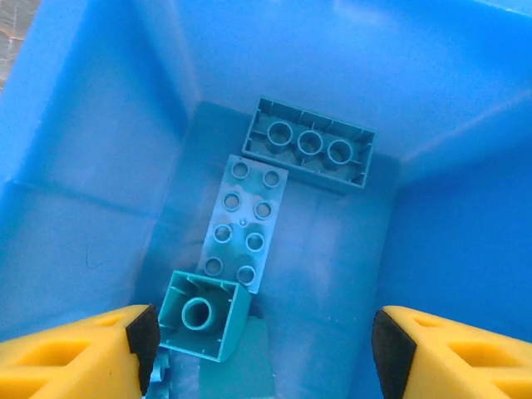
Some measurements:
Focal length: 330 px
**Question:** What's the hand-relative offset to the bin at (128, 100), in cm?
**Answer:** left: 4.7cm, up: 5.4cm, forward: 4.4cm

